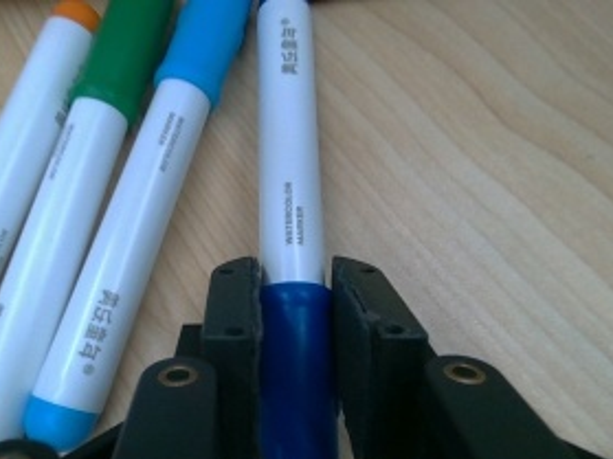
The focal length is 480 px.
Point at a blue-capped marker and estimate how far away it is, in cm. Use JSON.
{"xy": [77, 370], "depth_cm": 10.0}
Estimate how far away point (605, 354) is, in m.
0.116
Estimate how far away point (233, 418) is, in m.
0.070
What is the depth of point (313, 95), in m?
0.105
